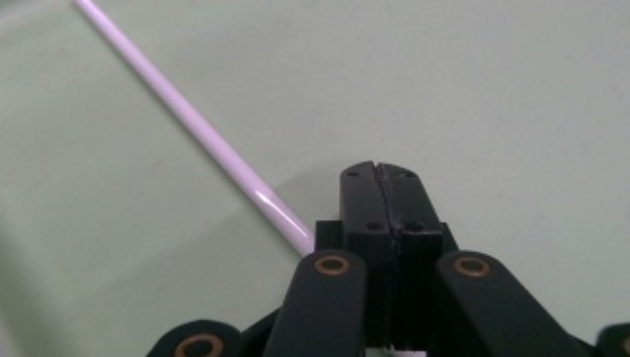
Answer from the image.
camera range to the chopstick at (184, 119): 11.7 cm
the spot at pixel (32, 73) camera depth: 11.7 cm
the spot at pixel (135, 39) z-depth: 12.5 cm
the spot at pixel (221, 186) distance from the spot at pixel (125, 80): 4.1 cm
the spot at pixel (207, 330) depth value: 6.1 cm
